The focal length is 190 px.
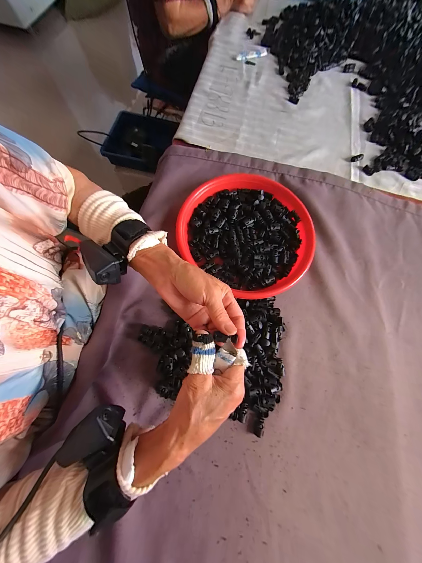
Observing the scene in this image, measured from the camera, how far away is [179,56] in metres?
0.723

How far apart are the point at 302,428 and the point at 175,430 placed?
9.10 inches

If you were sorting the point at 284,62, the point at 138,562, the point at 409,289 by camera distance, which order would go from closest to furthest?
the point at 138,562, the point at 409,289, the point at 284,62

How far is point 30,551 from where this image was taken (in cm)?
17.2

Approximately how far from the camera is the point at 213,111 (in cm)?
48.9

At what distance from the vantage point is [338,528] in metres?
0.265

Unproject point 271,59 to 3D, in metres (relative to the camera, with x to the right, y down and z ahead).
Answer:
(0.180, -0.656, 0.569)

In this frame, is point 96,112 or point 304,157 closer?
point 304,157

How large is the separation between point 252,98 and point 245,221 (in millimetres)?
398

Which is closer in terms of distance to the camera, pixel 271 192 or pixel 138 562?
pixel 138 562

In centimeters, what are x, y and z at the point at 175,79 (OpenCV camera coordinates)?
(-14.3, -80.9, 77.0)

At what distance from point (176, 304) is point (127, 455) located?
0.510 feet

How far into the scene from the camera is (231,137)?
0.468 meters

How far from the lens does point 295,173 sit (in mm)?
430

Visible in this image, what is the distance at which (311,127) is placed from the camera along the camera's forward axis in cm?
49.3

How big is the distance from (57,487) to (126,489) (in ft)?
0.258

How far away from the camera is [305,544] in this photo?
26.2 centimetres

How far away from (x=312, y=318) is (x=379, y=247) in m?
0.210

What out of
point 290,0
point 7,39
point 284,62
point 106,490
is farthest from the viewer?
point 7,39

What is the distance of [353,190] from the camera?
0.427 meters

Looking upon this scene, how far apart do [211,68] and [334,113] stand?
35.6 centimetres

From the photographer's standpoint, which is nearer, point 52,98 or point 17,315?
point 17,315

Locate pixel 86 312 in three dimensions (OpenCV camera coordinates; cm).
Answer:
(-18.8, 4.7, 28.9)
